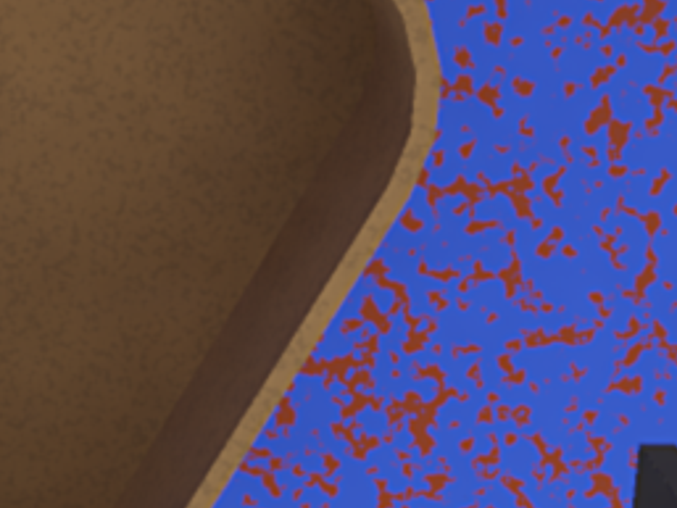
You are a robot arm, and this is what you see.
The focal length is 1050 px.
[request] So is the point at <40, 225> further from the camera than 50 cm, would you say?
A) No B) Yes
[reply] A) No
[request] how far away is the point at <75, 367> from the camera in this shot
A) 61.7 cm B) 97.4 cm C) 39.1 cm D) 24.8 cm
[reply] D) 24.8 cm
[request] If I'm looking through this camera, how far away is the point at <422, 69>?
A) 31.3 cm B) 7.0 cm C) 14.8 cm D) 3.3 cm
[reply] C) 14.8 cm
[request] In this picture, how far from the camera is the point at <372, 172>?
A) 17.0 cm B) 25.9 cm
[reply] A) 17.0 cm
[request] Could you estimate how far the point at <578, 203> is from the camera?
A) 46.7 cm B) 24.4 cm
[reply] B) 24.4 cm
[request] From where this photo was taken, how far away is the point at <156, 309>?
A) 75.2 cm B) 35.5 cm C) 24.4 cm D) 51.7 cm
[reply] C) 24.4 cm
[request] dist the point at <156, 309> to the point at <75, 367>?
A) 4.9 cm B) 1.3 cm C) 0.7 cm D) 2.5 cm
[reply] D) 2.5 cm
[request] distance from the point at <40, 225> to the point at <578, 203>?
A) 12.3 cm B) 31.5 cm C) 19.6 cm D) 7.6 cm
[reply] A) 12.3 cm
